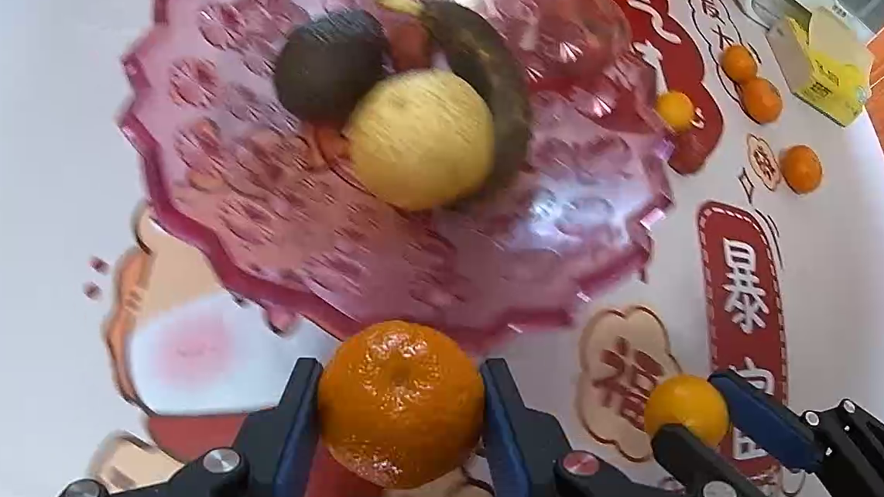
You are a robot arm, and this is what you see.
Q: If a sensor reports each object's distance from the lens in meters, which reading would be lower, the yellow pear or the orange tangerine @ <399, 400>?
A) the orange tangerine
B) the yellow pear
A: A)
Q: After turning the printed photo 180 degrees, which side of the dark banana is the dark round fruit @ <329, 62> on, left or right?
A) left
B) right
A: B)
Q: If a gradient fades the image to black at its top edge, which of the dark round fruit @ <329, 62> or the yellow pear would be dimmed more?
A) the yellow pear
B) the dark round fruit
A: B)
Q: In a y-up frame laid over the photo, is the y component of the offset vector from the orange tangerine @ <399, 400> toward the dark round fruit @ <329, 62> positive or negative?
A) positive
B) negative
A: A)
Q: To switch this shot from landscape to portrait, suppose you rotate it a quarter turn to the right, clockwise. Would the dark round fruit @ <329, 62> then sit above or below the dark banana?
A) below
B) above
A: B)
